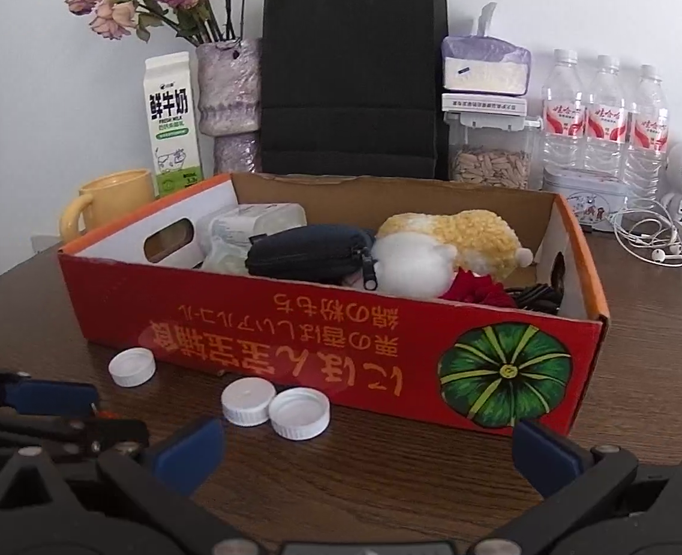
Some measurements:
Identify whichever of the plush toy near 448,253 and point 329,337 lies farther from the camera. plush toy near 448,253
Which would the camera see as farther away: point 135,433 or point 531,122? point 531,122
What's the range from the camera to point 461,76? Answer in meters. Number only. 0.470
